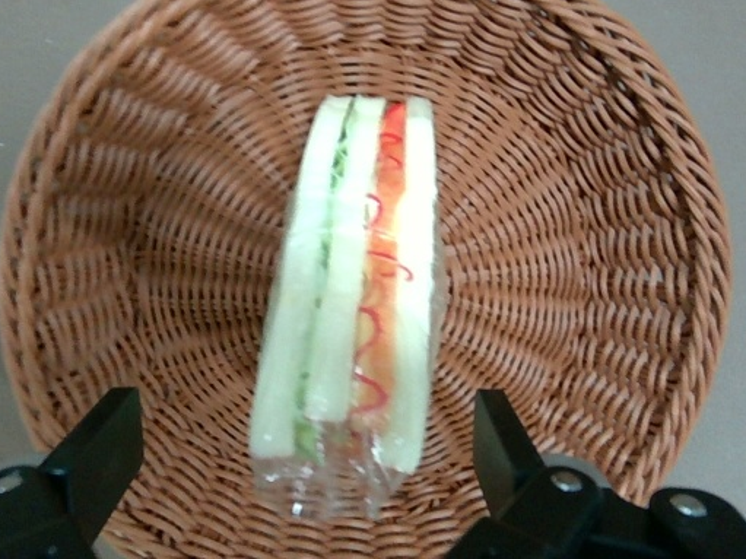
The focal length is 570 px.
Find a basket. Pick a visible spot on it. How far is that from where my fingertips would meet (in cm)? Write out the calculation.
Where the fingertips would meet: pixel (312, 397), depth ≈ 16.3 cm
Basket: pixel (581, 209), depth ≈ 27.1 cm
Ahead = object depth - fingertip depth = 27.1 - 16.3 = 10.8 cm
Right of the fingertips ≈ 12.1 cm
Down from the fingertips ≈ -5.6 cm
Distance = √(ahead² + right² + down²) = √(10.8² + 12.1² + (-5.6)²) = 17.2 cm
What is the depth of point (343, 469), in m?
0.15
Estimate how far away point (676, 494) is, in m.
0.10
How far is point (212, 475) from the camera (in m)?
0.26
